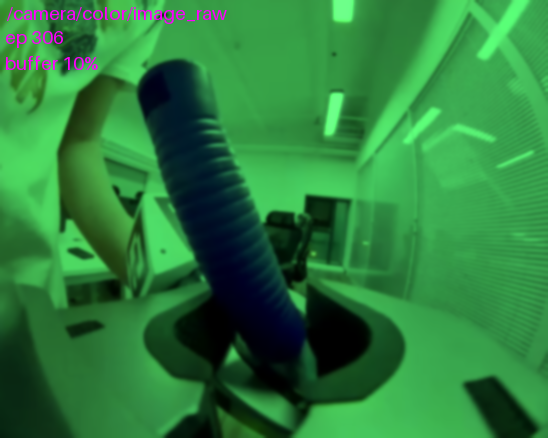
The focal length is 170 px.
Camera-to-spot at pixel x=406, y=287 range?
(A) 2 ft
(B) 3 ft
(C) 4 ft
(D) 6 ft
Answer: (C)
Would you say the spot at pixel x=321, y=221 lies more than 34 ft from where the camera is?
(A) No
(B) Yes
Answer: (A)
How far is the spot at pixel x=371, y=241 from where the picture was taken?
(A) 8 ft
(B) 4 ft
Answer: (A)
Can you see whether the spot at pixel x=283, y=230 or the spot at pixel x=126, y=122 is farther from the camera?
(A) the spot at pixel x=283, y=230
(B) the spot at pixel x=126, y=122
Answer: (B)
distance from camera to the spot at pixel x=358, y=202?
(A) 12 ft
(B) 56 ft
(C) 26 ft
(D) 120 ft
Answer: (A)
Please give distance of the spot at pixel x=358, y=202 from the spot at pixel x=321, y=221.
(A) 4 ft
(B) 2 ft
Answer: (A)
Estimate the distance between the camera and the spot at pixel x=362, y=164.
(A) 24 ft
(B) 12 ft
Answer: (B)
